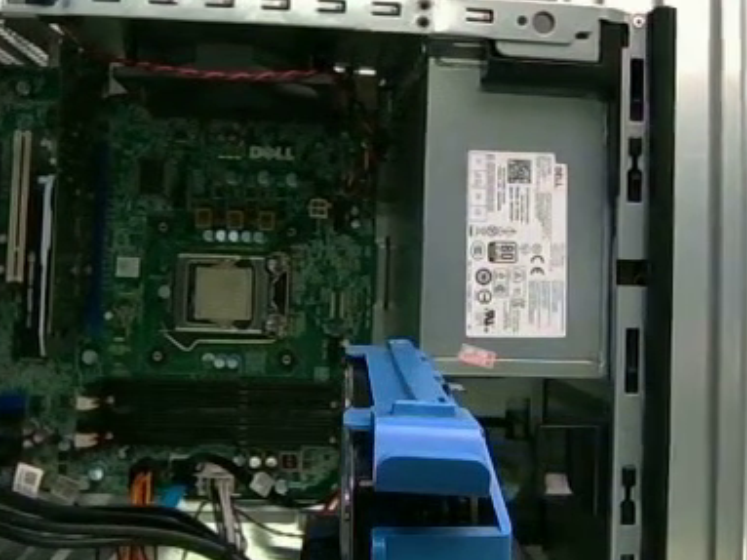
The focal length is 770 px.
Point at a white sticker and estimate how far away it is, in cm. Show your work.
Location: (517, 188)
Edge pixels: (516, 153), (516, 336)
Apparent size = 336 - 153 = 183 px
Physical size ≈ 7.7 cm
Distance from the camera = focal length · physical size / apparent size = 770 · 7.7 / 183 = 32.4 cm
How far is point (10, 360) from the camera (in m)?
0.440
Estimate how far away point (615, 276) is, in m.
0.317
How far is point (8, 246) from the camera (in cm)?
42.9
